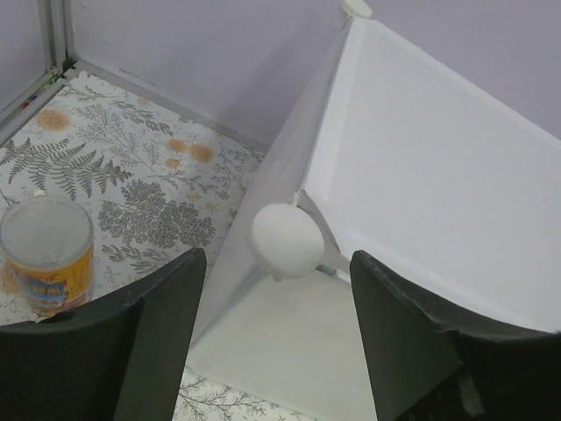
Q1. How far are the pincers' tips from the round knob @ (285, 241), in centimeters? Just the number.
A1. 0.9

